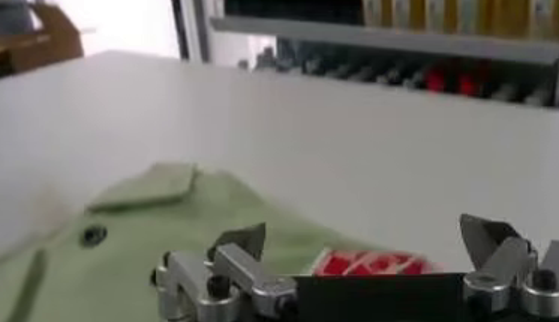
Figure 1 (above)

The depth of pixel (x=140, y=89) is fifty-four centimetres.
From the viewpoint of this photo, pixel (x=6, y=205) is thirty-seven centimetres away.
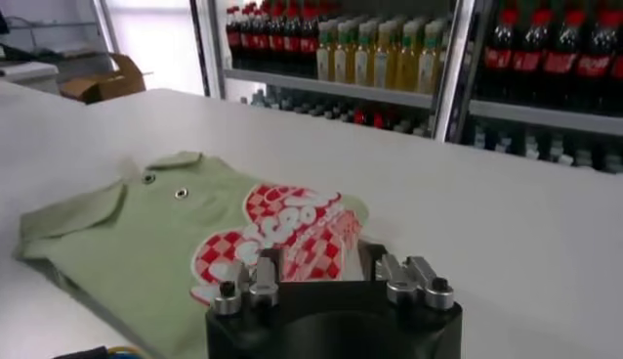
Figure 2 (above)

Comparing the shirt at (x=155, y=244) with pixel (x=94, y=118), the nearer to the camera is the shirt at (x=155, y=244).
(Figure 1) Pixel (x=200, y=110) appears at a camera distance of forty-eight centimetres.
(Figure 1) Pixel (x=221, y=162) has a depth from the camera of thirty-eight centimetres.
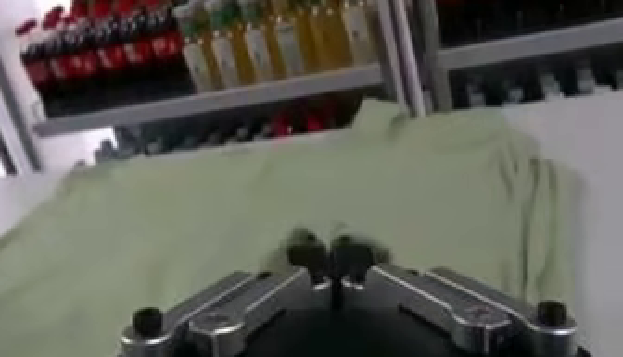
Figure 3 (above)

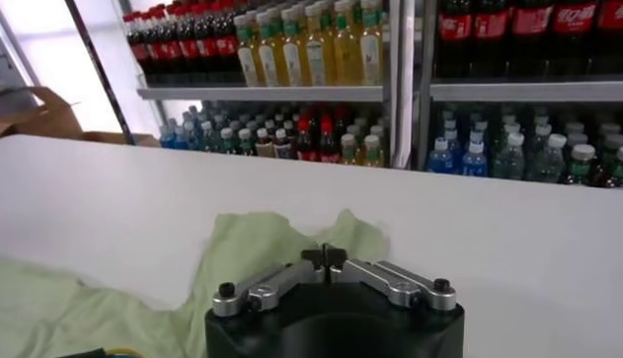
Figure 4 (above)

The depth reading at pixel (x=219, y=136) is one hundred fifteen centimetres.
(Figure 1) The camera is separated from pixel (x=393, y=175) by thirty-four centimetres.
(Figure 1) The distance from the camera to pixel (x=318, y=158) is thirty-seven centimetres.
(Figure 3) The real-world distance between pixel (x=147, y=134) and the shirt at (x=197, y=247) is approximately one hundred sixteen centimetres.
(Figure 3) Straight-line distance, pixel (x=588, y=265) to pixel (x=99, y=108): one hundred twenty-four centimetres.
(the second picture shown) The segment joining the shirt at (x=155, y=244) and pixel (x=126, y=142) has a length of thirty-one centimetres.
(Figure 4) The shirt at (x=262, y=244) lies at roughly twenty-five centimetres from the camera.
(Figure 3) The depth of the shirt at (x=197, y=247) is fifty-three centimetres.
